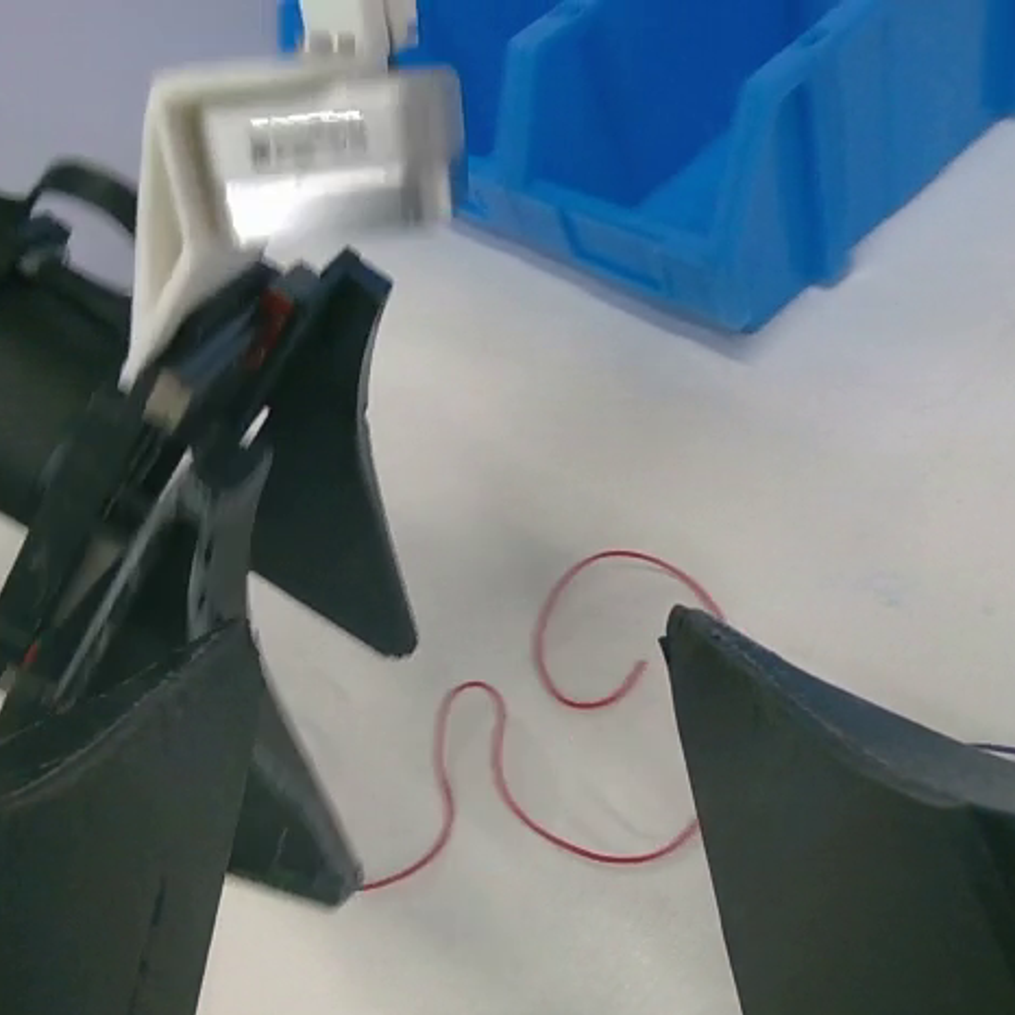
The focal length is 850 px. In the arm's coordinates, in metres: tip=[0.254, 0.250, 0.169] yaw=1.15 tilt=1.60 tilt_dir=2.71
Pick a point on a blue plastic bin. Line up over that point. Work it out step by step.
Blue plastic bin: pixel (702, 153)
Spot straight below the gripper: (657, 907)
Gap right in the picture ≈ 0.086 m
Gap up in the picture ≈ 0.399 m
Picture right, in the arm's axes = (cos(yaw), sin(yaw)) = (cos(1.15), sin(1.15)) = (0.408, 0.913)
Picture up, in the arm's axes = (-sin(yaw), cos(yaw)) = (-0.913, 0.408)
Move = gap right × picture right + gap up × picture up = 0.086 × (0.408, 0.913) + 0.399 × (-0.913, 0.408) = (-0.329, 0.241) m
Target = tip + move = (0.254, 0.250) + (-0.329, 0.241) = (-0.075, 0.491) m
Distance to move = √((-0.329)² + 0.241²) = 0.408 m
Lined up before moving (within 0.02 m)? 0.408 ≥ 0.02, so no
